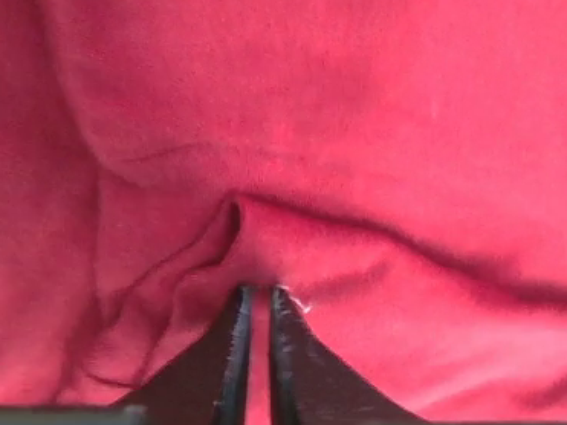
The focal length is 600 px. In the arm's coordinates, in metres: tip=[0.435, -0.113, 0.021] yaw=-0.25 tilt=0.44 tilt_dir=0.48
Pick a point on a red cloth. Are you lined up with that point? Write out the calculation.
Red cloth: pixel (416, 89)
Where the gripper would land: (247, 285)
Offset right in the picture ≈ 0.039 m
Offset up in the picture ≈ 0.049 m
Picture right, in the arm's axes = (cos(yaw), sin(yaw)) = (cos(-0.25), sin(-0.25)) = (0.969, -0.247)
Picture up, in the arm's axes = (-sin(yaw), cos(yaw)) = (0.247, 0.969)
Move = offset right · picture right + offset up · picture up = 0.039 · (0.969, -0.247) + 0.049 · (0.247, 0.969) = (0.050, 0.038) m
Target = tip + move = (0.435, -0.113) + (0.050, 0.038) = (0.485, -0.075) m
Distance to move = √(0.050² + 0.038²) = 0.063 m
Lined up (within 0.02 m)? 0.063 ≥ 0.02, so no
